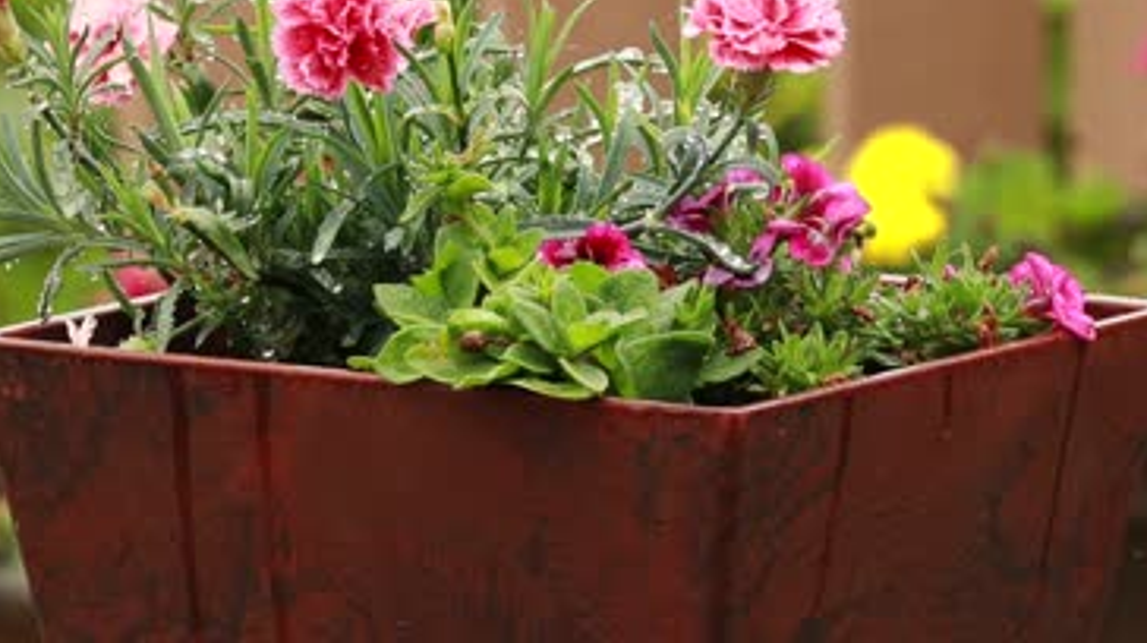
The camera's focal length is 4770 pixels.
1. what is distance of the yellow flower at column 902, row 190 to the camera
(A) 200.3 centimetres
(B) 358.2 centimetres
(A) 200.3 centimetres
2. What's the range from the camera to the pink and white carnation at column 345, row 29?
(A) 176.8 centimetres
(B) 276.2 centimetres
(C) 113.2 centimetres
(C) 113.2 centimetres
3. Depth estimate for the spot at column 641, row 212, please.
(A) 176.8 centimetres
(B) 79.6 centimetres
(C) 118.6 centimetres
(C) 118.6 centimetres
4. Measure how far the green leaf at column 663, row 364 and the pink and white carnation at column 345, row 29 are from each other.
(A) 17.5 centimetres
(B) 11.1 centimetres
(B) 11.1 centimetres
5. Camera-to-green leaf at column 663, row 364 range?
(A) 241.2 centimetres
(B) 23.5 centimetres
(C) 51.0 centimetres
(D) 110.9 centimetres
(D) 110.9 centimetres
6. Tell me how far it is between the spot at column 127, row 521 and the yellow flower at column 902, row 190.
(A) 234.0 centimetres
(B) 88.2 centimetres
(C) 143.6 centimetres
(B) 88.2 centimetres
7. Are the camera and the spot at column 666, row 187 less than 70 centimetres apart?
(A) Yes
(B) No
(B) No
